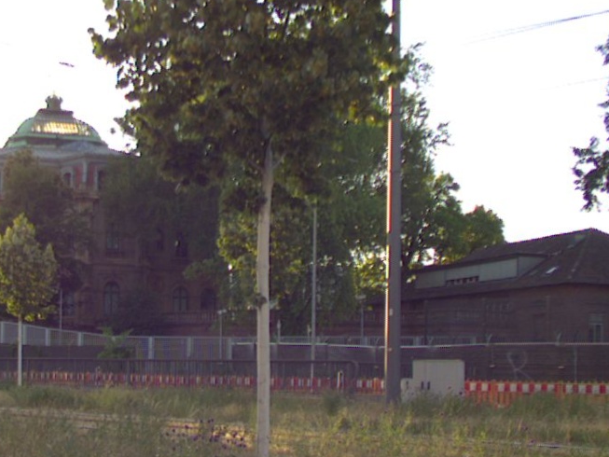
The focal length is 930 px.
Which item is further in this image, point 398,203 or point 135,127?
point 398,203

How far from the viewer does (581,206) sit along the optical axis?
4641 cm

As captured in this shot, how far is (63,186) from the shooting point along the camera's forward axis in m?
75.1

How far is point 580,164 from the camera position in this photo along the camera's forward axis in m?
45.8

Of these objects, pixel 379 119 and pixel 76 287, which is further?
pixel 76 287

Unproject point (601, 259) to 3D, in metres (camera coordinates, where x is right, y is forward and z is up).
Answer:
(18.76, 65.29, -2.22)

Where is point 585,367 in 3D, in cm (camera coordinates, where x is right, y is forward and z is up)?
(988, 3574, -499)

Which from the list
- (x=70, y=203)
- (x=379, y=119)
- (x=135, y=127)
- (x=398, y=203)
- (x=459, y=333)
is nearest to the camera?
(x=135, y=127)

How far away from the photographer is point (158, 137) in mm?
7796

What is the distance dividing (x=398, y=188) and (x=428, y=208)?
201 feet

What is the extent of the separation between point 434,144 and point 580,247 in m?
18.6

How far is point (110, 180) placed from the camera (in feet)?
244

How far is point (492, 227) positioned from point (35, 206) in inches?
1516

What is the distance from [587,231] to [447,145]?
15695 millimetres

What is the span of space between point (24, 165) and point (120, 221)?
29.6 feet

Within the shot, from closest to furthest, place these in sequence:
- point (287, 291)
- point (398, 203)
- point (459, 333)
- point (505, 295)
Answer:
point (398, 203), point (287, 291), point (459, 333), point (505, 295)

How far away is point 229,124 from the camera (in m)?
7.30

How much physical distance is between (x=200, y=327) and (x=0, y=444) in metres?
57.2

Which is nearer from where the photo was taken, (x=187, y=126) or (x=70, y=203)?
(x=187, y=126)

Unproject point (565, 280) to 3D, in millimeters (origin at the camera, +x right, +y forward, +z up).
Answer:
(15639, 61288, -3288)

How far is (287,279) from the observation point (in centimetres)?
2432

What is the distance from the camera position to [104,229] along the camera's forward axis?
74.3 m

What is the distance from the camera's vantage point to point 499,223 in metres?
85.2
